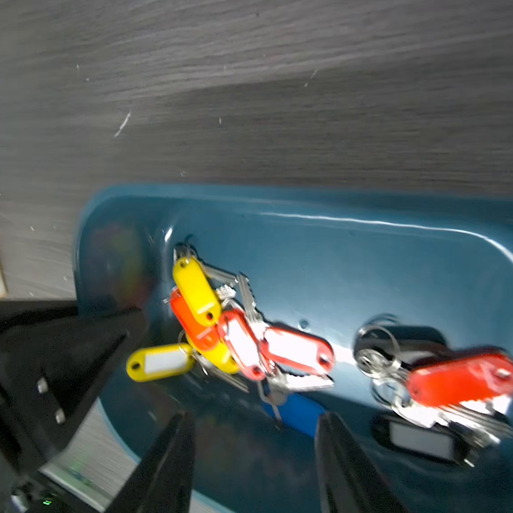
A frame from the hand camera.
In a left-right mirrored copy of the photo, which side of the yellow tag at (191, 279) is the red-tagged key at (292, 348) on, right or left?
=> left
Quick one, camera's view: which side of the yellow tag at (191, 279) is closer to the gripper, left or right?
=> right
